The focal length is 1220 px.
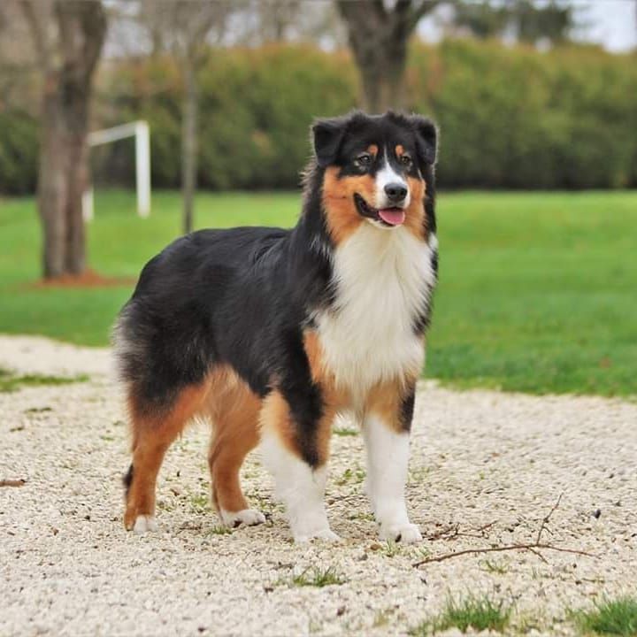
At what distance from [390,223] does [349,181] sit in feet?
1.01

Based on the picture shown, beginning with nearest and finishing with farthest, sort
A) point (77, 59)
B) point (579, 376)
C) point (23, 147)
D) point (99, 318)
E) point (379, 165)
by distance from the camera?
point (379, 165), point (579, 376), point (99, 318), point (77, 59), point (23, 147)

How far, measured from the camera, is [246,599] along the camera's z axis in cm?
493

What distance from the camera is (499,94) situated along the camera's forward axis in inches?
1622

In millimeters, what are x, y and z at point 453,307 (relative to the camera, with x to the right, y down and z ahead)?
(2033, -167, 18422)

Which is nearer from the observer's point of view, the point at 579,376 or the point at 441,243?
the point at 579,376

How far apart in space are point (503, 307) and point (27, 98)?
2328 centimetres

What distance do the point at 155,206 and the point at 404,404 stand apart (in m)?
33.9

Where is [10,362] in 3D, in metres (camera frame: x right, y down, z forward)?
(-3.46, 0.49, 13.72)

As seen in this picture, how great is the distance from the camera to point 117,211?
39.0 meters

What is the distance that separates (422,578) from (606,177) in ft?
130

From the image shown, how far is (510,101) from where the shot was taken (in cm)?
4144

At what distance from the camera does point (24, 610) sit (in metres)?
4.92

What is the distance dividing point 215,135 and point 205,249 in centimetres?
3450

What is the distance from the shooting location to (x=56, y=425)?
9.33m

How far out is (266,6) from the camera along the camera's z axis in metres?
27.9

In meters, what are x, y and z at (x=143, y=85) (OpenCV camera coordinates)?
(-5.71, -7.62, 39.94)

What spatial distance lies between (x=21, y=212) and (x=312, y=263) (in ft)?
111

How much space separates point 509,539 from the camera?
19.5 feet

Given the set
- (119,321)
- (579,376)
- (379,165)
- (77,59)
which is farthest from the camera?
(77,59)

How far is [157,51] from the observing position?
115ft

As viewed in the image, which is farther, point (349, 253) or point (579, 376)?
point (579, 376)

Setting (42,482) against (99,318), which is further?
(99,318)
